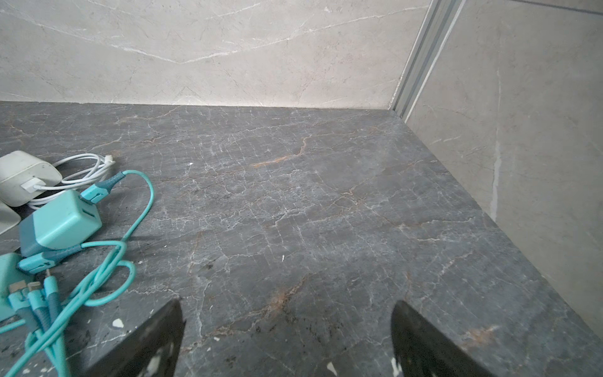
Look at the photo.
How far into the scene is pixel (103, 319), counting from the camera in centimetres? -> 15.9 centimetres.
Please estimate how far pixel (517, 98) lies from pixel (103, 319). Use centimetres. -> 50.3 centimetres.
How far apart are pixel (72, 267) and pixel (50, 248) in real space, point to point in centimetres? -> 2.3 centimetres.
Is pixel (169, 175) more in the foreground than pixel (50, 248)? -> No.
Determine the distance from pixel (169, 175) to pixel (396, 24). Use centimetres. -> 44.0 centimetres.
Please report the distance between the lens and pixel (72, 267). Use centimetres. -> 18.2 centimetres.
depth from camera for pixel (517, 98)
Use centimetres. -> 27.9 centimetres.
